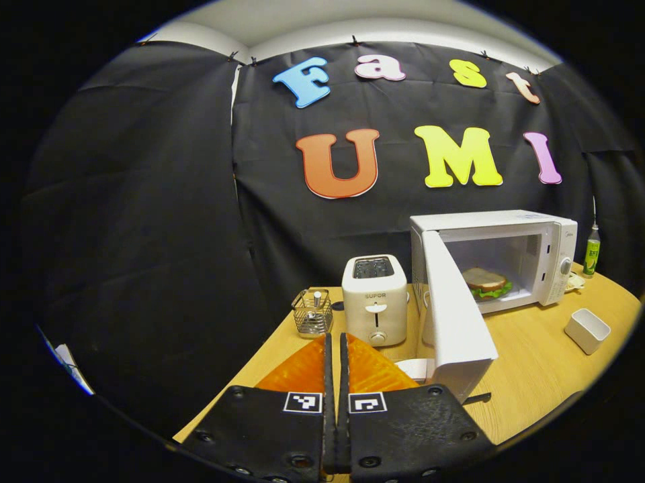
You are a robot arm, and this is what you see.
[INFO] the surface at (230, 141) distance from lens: 69.6 cm
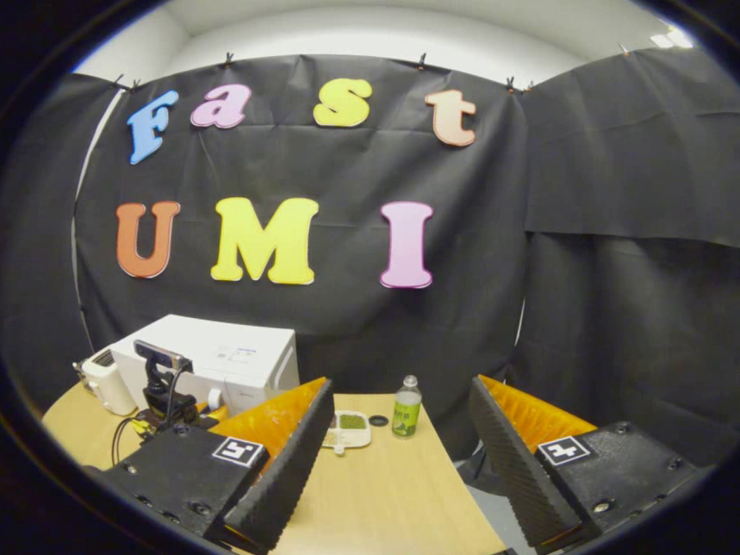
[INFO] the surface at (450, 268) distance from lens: 89.2 cm
